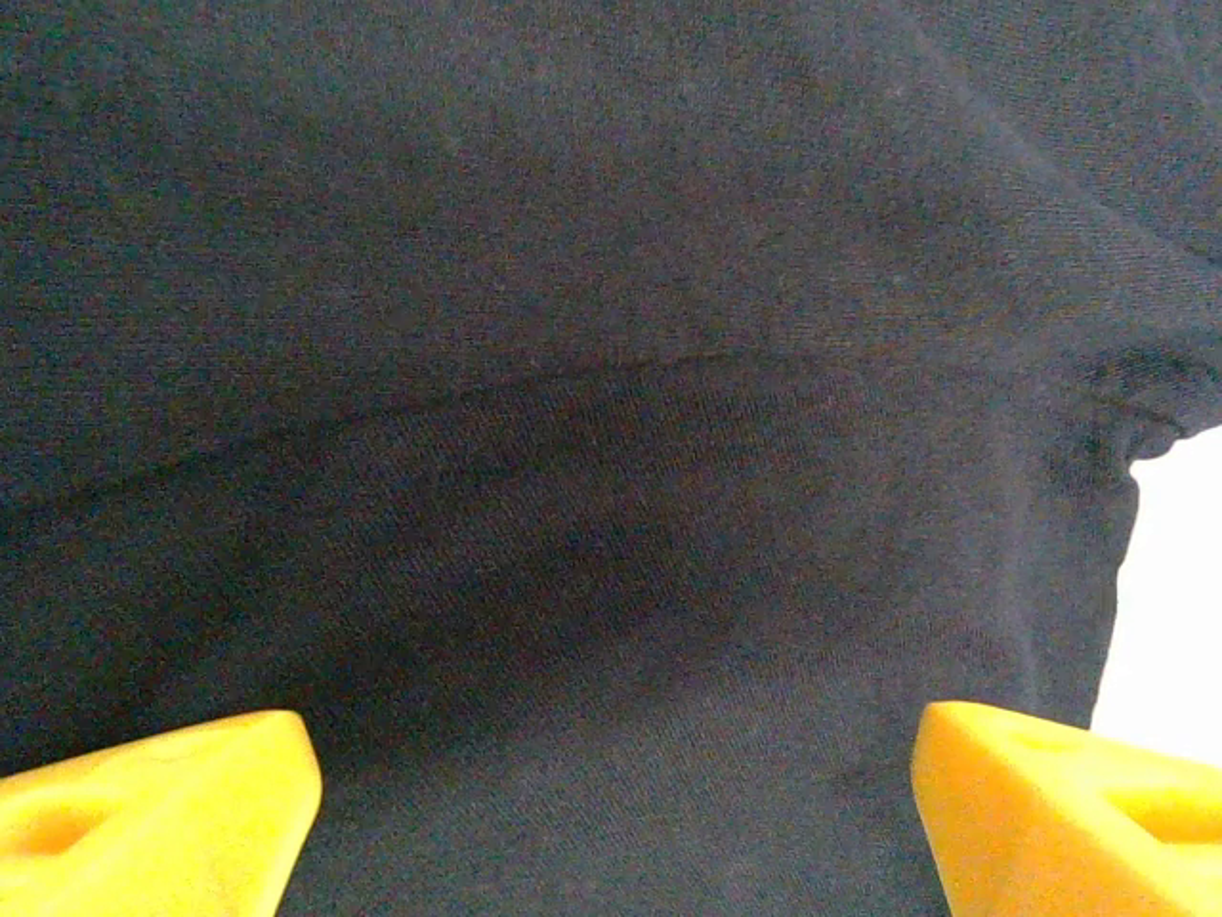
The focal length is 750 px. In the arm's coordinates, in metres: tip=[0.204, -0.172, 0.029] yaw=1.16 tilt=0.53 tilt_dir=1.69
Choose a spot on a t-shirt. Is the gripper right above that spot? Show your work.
T-shirt: pixel (600, 405)
Going straight down, the gripper lands at: (552, 685)
Gap right in the picture ~ 0.011 m
Gap up in the picture ~ 0.039 m
Picture right, in the arm's axes = (cos(yaw), sin(yaw)) = (cos(1.16), sin(1.16)) = (0.399, 0.917)
Picture up, in the arm's axes = (-sin(yaw), cos(yaw)) = (-0.917, 0.399)
Move = gap right * picture right + gap up * picture up = 0.011 * (0.399, 0.917) + 0.039 * (-0.917, 0.399) = (-0.031, 0.026) m
Target = tip + move = (0.204, -0.172) + (-0.031, 0.026) = (0.173, -0.146) m
Distance to move = sqrt((-0.031)**2 + 0.026**2) = 0.040 m
Lined up (within 0.02 m)? 0.040 >= 0.02, so no
